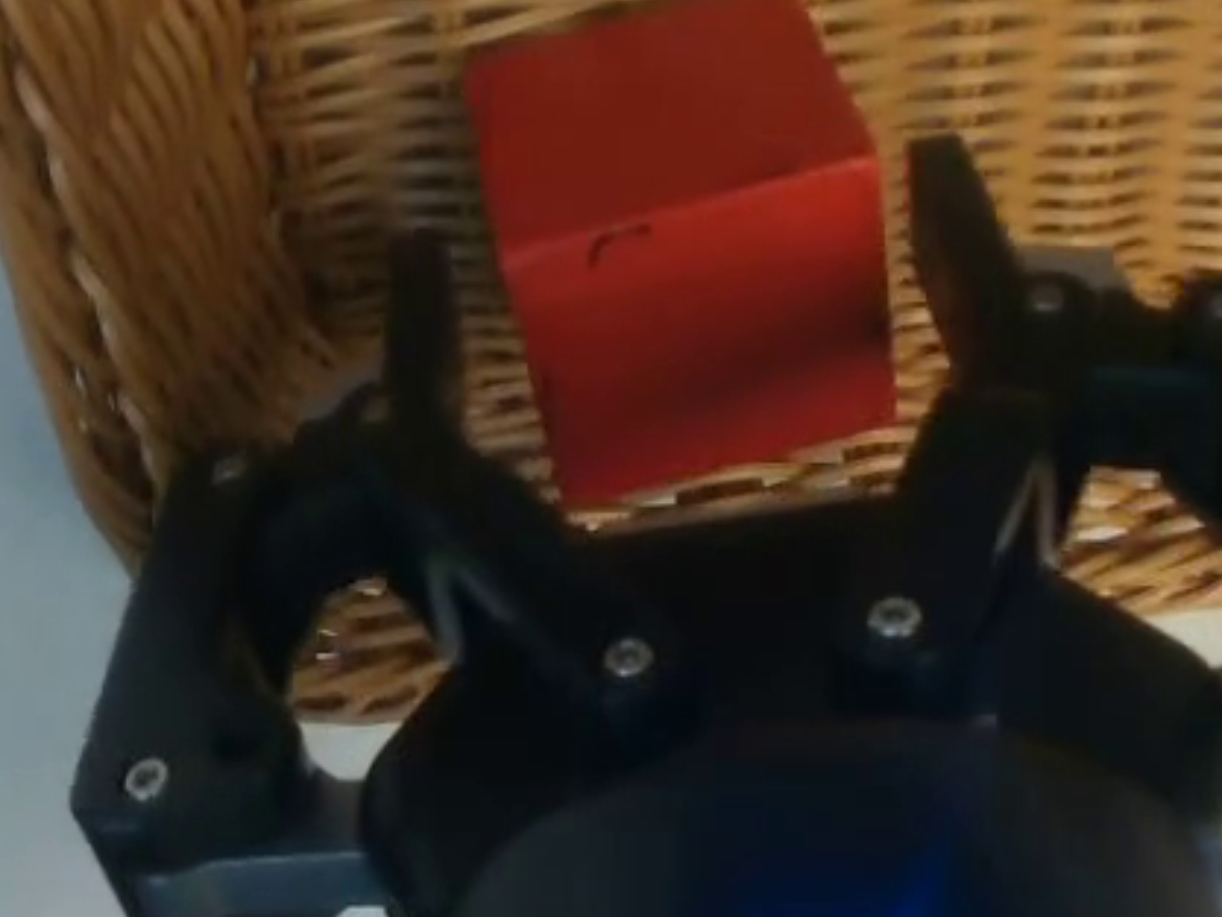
The width across the red block at (649, 130) works out to 5 cm.
